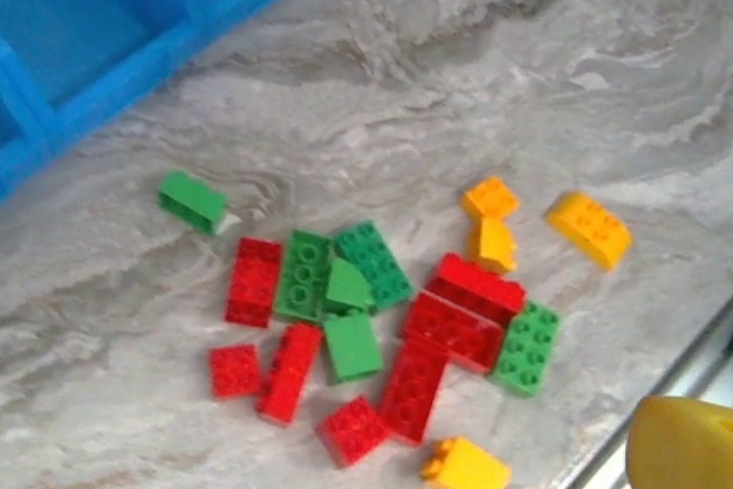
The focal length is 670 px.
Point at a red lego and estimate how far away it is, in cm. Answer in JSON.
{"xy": [352, 430], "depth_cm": 41.4}
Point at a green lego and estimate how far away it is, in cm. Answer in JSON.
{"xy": [187, 195], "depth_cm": 48.2}
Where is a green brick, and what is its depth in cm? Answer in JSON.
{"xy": [361, 245], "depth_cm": 49.1}
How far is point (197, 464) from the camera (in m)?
0.431
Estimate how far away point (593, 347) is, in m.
0.495
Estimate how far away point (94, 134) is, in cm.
53.2
